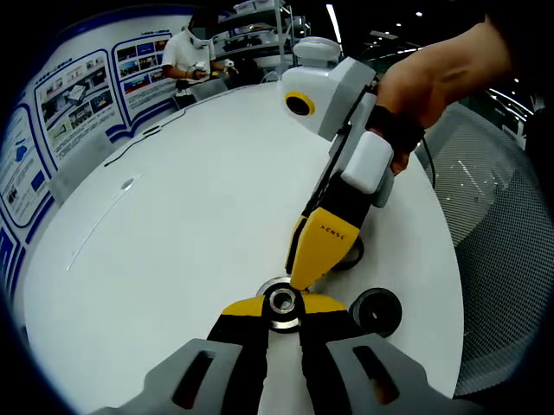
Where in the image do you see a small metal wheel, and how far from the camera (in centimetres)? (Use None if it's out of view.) (280, 303), 12 cm
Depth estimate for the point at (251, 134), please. Approximately 39 cm.
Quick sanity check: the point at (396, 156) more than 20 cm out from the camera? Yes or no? no
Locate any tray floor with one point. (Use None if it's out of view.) None
